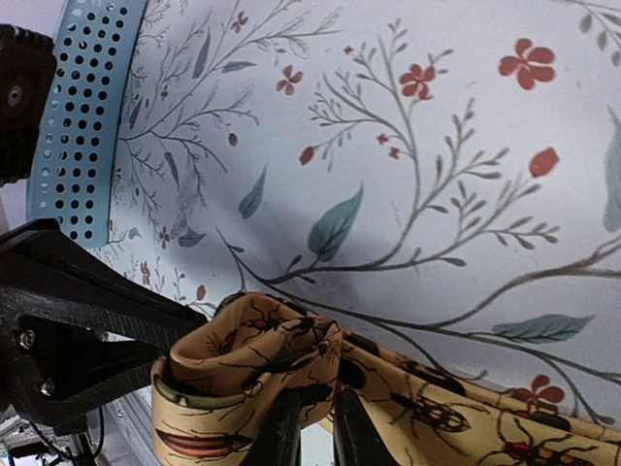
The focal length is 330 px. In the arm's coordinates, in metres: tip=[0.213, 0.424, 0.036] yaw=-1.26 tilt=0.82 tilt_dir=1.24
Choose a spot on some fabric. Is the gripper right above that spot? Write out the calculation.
Fabric: at (264, 347)
Going straight down, the gripper lands at: (316, 400)
Offset right in the image ≈ -0.004 m
Offset up in the image ≈ 0.021 m
Image right, in the arm's axes = (cos(yaw), sin(yaw)) = (cos(-1.26), sin(-1.26)) = (0.306, -0.952)
Image up, in the arm's axes = (-sin(yaw), cos(yaw)) = (0.952, 0.306)
Move = offset right * image right + offset up * image up = -0.004 * (0.306, -0.952) + 0.021 * (0.952, 0.306) = (0.019, 0.010) m
Target = tip + move = (0.213, 0.424) + (0.019, 0.010) = (0.232, 0.434) m
Distance to move = sqrt(0.019^2 + 0.010^2) = 0.021 m
Lined up (within 0.02 m)? 0.021 >= 0.02, so no
